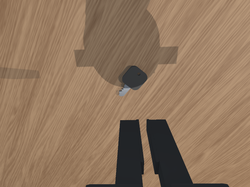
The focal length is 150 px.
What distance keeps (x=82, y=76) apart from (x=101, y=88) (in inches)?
1.11

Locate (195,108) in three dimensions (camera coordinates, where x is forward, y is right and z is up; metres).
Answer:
(0.210, 0.101, -0.022)

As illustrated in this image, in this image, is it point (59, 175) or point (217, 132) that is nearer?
point (217, 132)

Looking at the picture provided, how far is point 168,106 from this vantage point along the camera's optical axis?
20.8 cm

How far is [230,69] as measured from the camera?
0.184 m

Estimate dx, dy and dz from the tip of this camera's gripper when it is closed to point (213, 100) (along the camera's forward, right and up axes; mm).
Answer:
(93, 109, 14)

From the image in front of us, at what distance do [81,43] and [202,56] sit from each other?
0.472 ft

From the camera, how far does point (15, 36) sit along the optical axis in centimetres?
16.7

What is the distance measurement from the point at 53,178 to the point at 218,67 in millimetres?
328

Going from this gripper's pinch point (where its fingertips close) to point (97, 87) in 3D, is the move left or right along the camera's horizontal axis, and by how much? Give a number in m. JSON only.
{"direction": "left", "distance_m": 0.050}

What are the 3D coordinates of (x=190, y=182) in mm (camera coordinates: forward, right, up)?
(63, 28, -38)

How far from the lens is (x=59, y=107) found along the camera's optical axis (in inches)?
8.19

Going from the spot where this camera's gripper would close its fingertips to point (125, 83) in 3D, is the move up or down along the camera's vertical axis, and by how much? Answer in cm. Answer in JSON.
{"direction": "up", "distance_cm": 3.7}

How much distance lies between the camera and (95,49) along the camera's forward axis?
6.83 inches

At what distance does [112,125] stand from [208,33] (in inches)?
6.76

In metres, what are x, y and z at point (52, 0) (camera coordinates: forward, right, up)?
(0.152, -0.074, 0.096)

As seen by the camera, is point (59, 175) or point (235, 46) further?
point (59, 175)

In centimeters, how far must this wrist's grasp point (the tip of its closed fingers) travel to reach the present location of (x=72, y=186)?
26.3

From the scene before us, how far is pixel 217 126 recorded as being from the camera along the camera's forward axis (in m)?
0.224

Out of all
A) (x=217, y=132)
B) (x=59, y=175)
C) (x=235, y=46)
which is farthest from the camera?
(x=59, y=175)

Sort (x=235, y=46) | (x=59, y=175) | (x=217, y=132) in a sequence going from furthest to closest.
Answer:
1. (x=59, y=175)
2. (x=217, y=132)
3. (x=235, y=46)

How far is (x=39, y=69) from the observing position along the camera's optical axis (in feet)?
0.603

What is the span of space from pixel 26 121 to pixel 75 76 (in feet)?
0.352

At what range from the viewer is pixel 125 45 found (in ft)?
0.563

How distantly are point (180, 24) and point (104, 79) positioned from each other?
10.7 cm

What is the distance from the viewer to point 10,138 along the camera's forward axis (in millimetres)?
233

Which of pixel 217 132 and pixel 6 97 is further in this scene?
pixel 217 132
